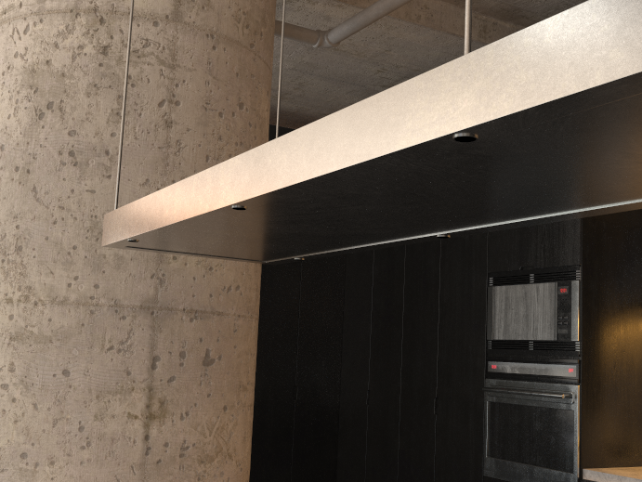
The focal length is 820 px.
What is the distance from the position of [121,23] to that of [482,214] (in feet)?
5.35

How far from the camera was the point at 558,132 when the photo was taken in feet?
3.17

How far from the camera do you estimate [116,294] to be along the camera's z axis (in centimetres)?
256

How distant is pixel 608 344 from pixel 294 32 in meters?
2.18

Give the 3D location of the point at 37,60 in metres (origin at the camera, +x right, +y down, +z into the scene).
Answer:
(-0.92, -0.59, 2.68)

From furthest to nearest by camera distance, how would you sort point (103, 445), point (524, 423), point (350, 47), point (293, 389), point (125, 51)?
point (293, 389) → point (350, 47) → point (524, 423) → point (125, 51) → point (103, 445)

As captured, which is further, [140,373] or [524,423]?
[524,423]

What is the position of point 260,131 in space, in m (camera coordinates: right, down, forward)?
(-0.22, -0.40, 3.03)

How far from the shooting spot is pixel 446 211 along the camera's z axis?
1.51 metres

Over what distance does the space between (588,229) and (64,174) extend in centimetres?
265

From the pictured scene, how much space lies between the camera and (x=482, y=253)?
472cm

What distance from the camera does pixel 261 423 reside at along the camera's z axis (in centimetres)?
553

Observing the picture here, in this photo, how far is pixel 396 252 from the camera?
546 centimetres

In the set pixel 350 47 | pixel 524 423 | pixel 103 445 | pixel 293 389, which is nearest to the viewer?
pixel 103 445

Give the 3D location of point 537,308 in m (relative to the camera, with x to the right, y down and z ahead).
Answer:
(1.13, 0.35, 4.31)

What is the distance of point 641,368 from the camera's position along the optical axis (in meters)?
4.24

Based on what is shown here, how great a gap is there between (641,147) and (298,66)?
163 inches

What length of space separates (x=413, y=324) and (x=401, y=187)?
397 cm

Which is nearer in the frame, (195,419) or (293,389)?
(195,419)

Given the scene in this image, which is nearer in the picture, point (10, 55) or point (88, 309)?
point (88, 309)

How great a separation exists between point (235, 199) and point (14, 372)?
1383mm

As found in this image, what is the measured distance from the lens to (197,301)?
269 cm

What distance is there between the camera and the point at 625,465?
4115 millimetres
